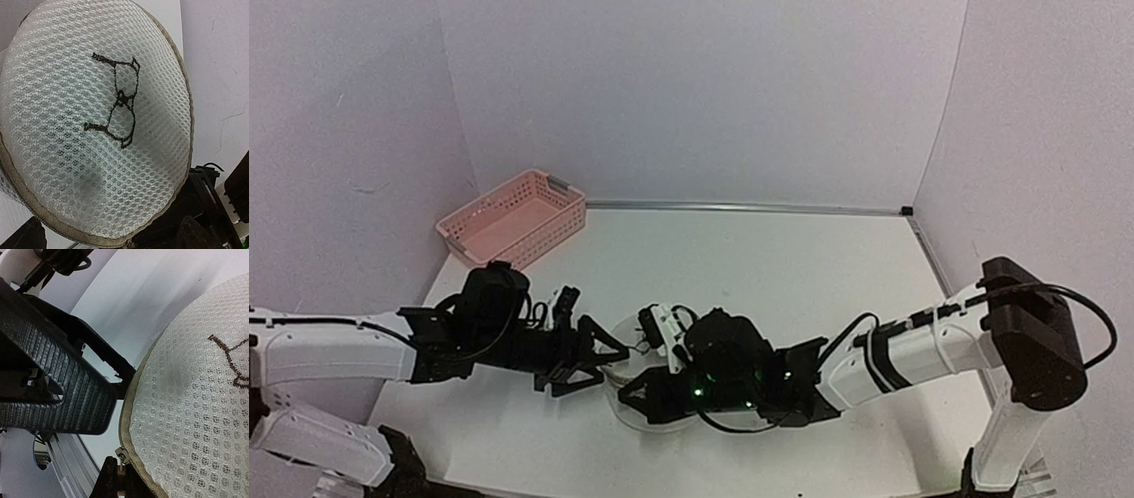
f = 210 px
- pre-approach TCP alignment for the laundry bag at (88, 139): left by 0.011 meters; up by 0.040 meters
- the laundry bag at (88, 139) forward distance from tips along the approach axis: 0.021 meters
